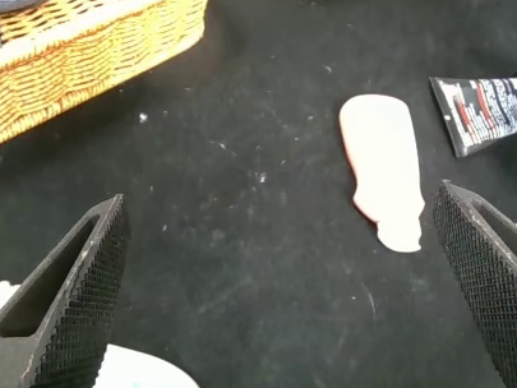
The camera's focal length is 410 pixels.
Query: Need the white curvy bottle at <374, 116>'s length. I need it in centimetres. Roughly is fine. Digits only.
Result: 12
